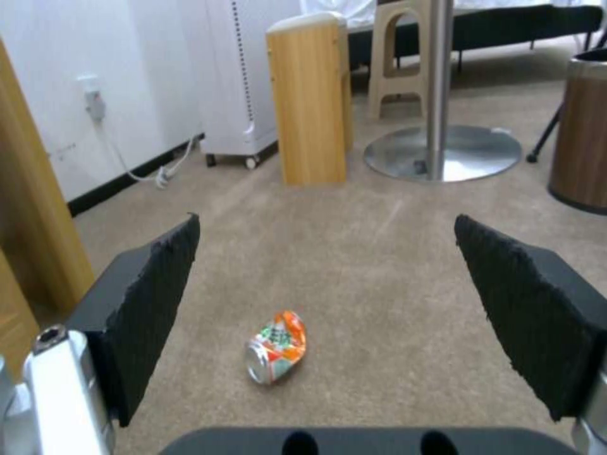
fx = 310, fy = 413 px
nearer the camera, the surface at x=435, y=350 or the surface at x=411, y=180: surface at x=435, y=350
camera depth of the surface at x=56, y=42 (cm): 117
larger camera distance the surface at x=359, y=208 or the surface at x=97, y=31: surface at x=97, y=31
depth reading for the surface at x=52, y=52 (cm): 116
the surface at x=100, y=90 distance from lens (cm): 133
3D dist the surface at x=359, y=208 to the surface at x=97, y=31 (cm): 127
